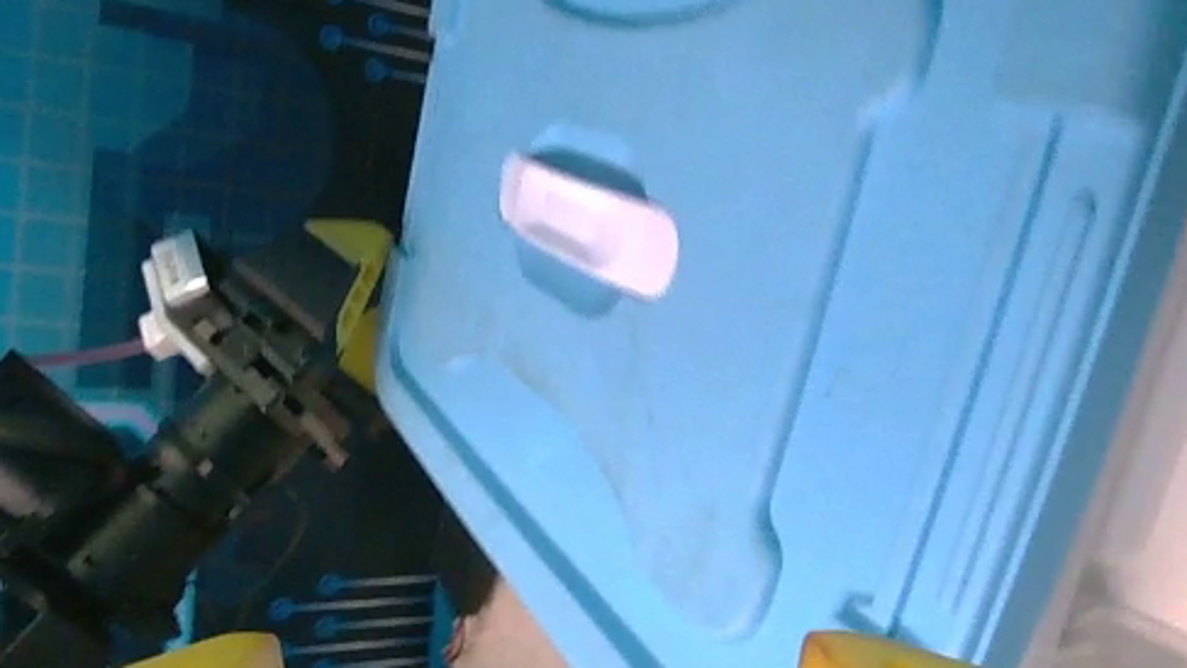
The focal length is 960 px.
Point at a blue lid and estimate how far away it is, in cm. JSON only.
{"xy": [822, 71], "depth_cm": 21.0}
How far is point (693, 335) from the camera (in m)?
0.241
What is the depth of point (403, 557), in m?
0.826
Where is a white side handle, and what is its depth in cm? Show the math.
Pixel: (615, 237)
Edge pixels: (573, 263), (601, 185)
Size in the image = √((601 - 573)² + (263 - 185)²) = 83 px
True size ≈ 2.6 cm
Distance = focal length · true size / size in the image = 960 · 2.6 / 83 = 30.1 cm
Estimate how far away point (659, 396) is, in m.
0.252
